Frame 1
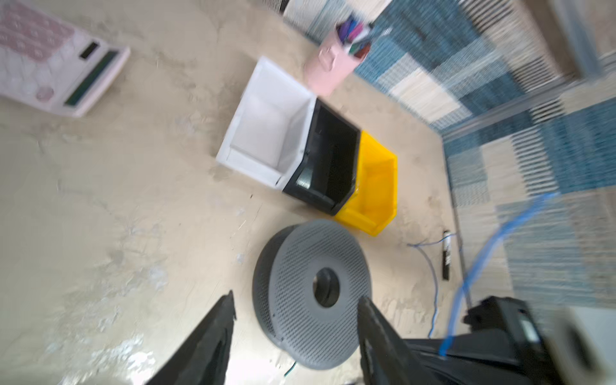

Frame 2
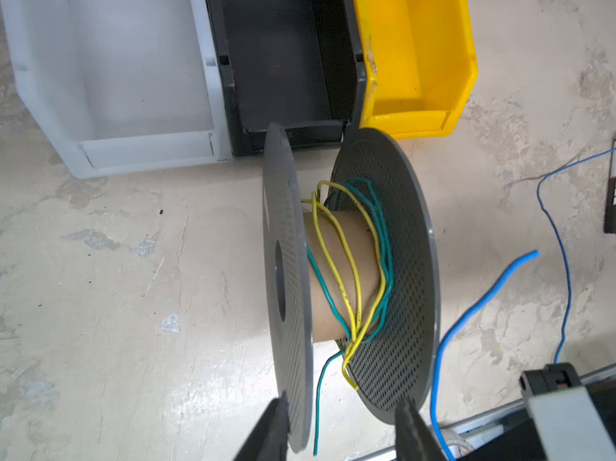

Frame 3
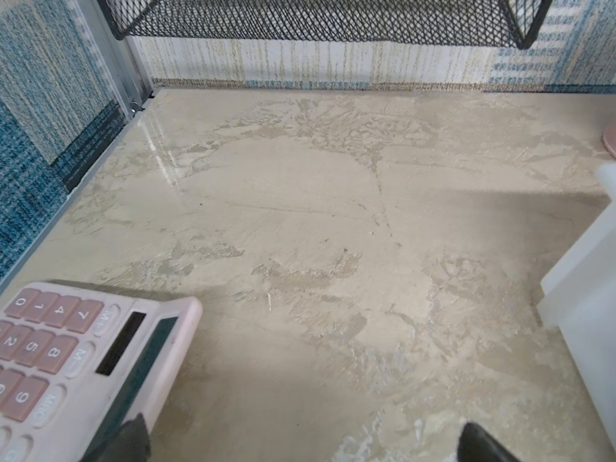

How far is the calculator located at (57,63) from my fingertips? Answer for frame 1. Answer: Approximately 391 mm.
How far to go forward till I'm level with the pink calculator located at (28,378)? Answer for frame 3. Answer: Approximately 57 mm.
